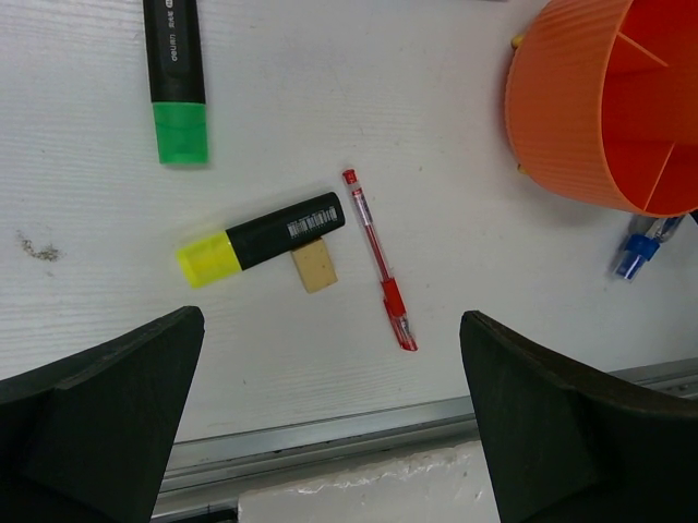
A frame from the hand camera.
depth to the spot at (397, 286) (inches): 12.5
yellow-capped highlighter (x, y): (262, 236)
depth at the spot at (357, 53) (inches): 10.1
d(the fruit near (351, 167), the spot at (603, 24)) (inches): Fruit not visible.
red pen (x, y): (380, 258)
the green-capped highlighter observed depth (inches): 8.5
